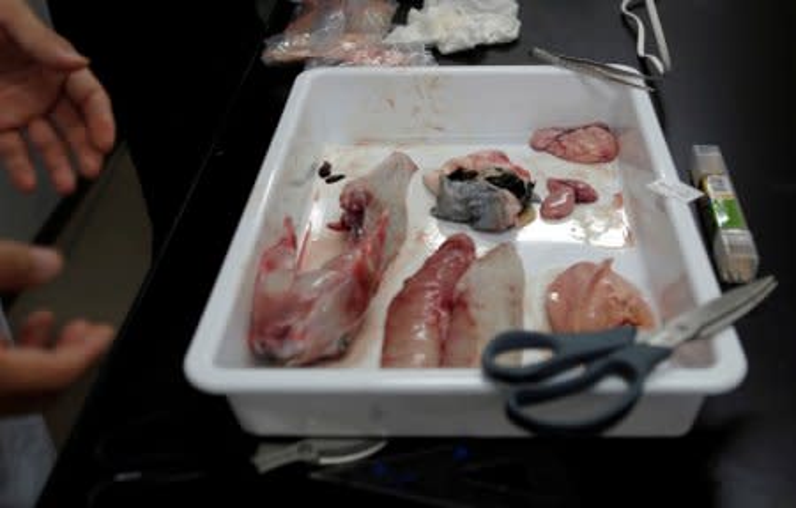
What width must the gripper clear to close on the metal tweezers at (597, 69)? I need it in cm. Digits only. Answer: 1.4
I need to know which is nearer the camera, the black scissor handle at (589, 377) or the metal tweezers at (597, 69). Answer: black scissor handle
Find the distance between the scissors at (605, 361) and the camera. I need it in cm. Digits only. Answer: 68.5
